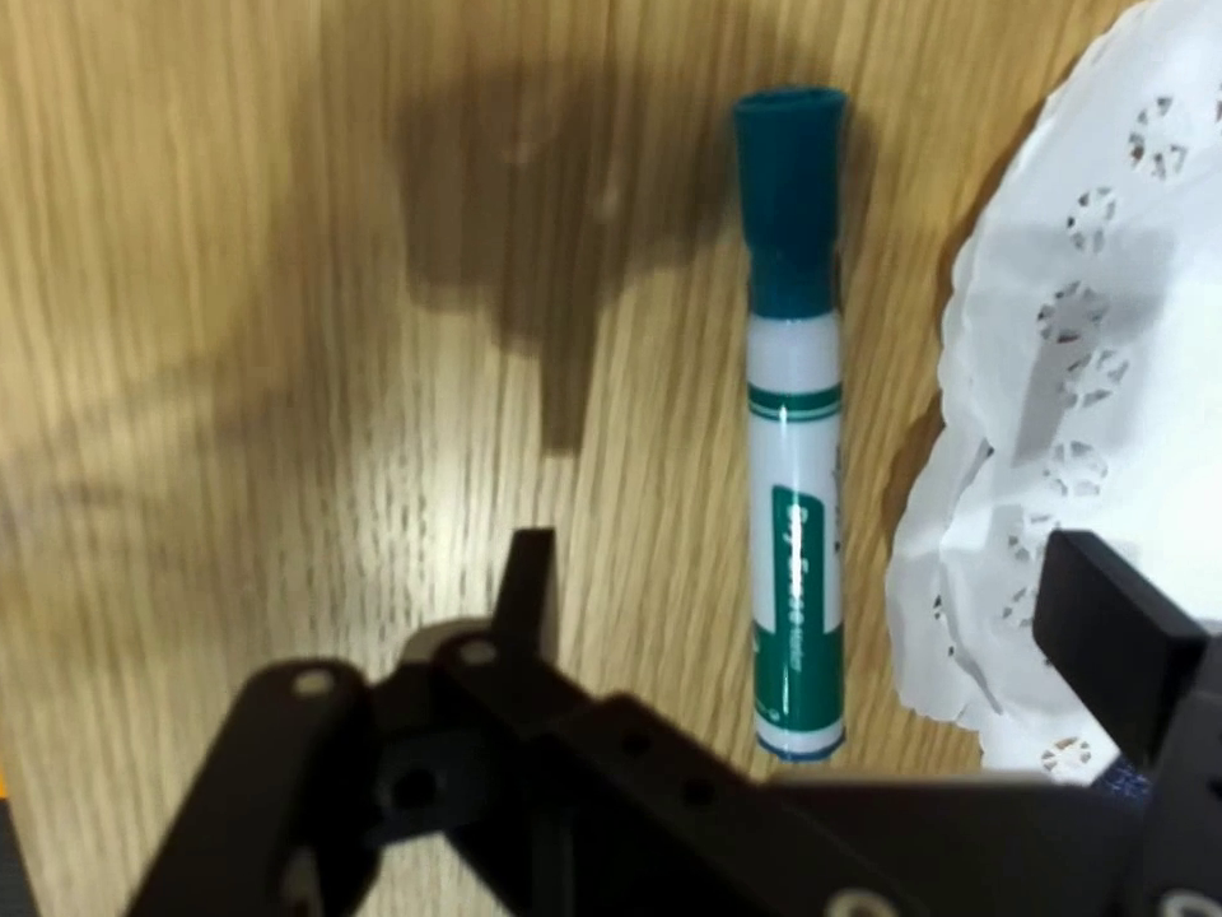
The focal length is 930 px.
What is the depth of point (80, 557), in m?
0.177
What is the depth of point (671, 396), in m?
0.170
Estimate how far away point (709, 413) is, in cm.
17.2
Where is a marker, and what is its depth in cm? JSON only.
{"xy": [786, 119], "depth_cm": 13.9}
